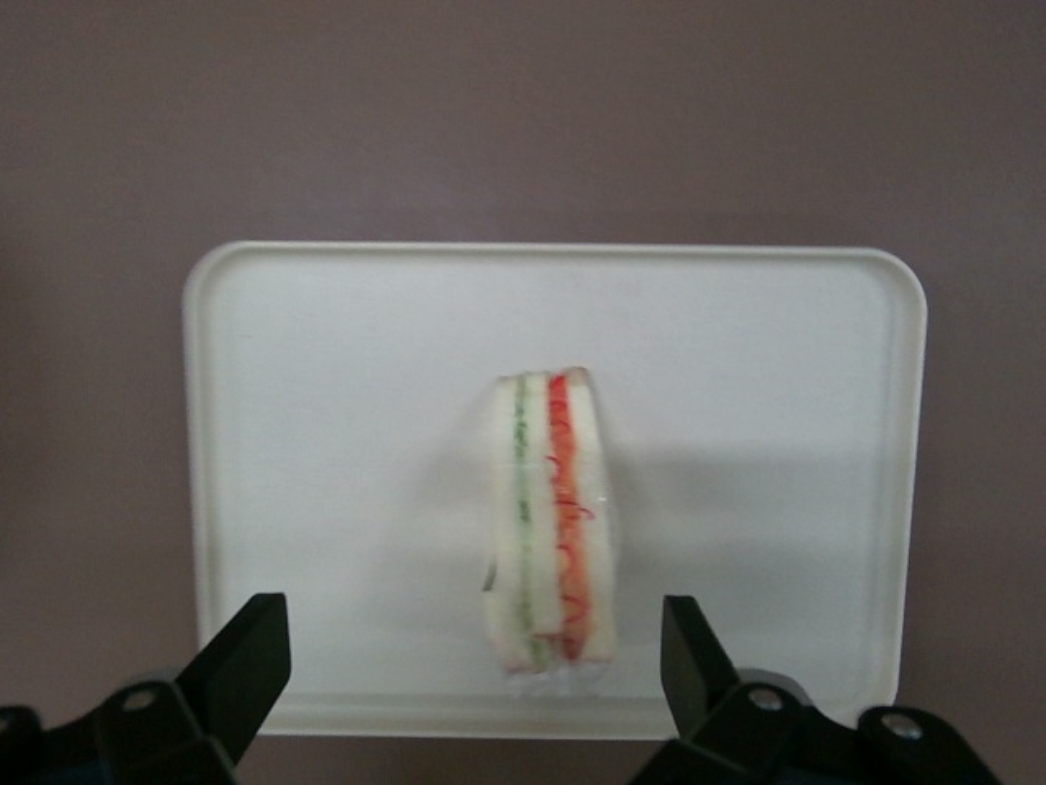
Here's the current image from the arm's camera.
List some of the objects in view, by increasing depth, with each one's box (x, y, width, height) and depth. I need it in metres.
wrapped sandwich: [484, 368, 132, 327], 0.276 m
white tray: [185, 244, 740, 495], 0.333 m

